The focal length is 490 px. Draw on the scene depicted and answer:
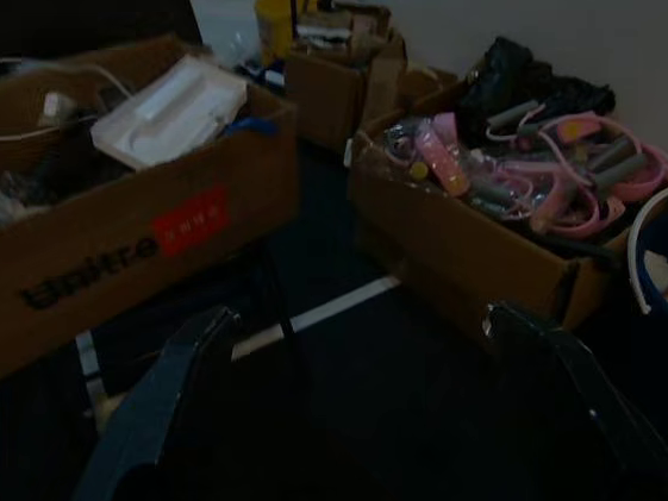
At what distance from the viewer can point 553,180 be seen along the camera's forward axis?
816 millimetres

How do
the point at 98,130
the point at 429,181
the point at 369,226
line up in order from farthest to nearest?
the point at 369,226 → the point at 429,181 → the point at 98,130

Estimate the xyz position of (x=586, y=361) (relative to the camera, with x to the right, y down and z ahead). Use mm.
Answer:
(44, 20, 86)

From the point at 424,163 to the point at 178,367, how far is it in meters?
0.807

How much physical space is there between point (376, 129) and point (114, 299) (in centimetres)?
61.4

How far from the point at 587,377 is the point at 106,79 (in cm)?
74.1

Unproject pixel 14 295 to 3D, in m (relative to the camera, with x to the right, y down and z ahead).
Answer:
(-0.315, 0.045, 0.479)

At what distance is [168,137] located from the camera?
57.7 cm

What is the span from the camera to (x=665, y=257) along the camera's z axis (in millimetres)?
840

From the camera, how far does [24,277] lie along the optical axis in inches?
18.71

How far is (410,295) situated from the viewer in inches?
43.02

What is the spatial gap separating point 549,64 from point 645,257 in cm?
45.1

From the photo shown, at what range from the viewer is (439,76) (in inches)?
49.54

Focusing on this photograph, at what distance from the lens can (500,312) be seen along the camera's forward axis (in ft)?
0.356

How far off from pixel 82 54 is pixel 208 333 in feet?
2.558

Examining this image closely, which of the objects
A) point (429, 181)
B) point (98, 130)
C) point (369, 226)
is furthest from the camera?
point (369, 226)

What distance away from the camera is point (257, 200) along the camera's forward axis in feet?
2.059

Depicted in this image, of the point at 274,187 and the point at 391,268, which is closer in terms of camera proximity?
the point at 274,187

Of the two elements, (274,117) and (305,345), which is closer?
(274,117)

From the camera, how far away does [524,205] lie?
0.792 m

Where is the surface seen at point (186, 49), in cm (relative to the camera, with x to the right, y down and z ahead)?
(-21.6, -29.5, 71.9)

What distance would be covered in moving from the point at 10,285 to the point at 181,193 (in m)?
0.189

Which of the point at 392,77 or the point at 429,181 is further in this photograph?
the point at 392,77
